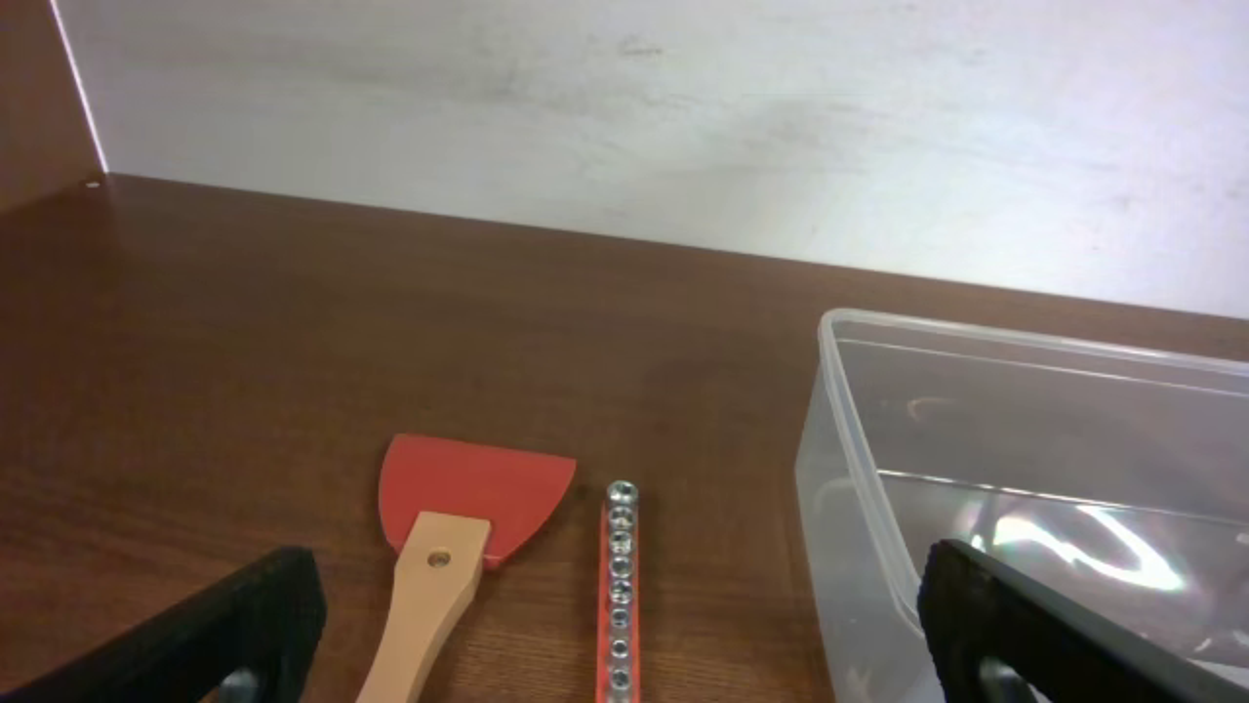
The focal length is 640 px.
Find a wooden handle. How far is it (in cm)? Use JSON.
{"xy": [440, 557], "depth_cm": 27.5}
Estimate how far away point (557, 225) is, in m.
0.623
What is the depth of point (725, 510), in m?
0.337
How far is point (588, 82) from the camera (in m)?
0.552
